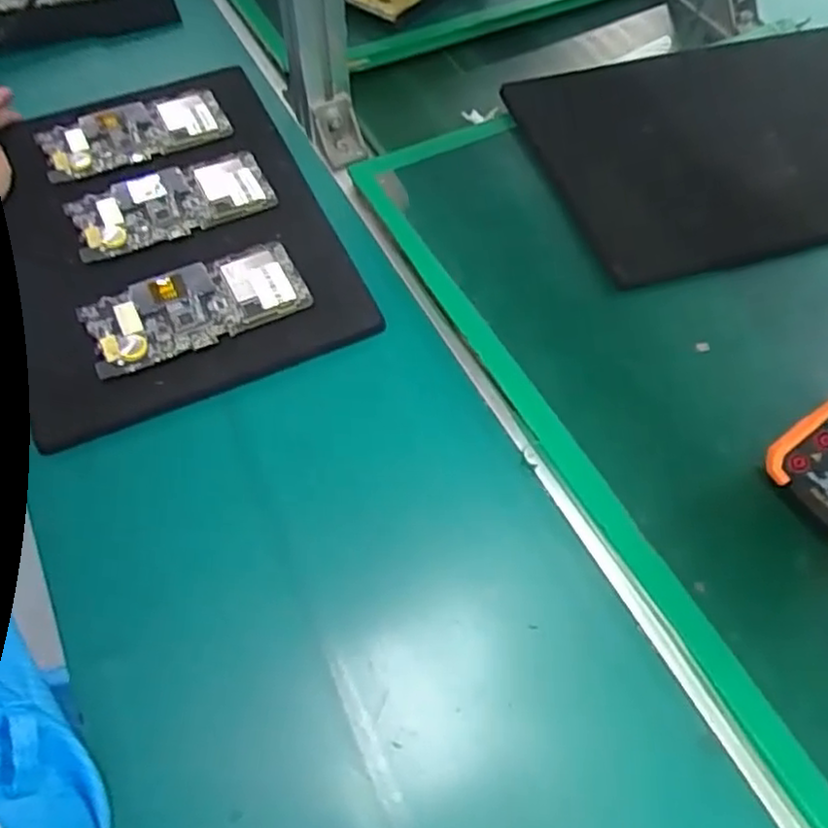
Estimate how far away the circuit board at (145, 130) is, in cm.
63.0
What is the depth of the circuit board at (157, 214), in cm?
58.3
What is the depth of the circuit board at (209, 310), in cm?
52.0
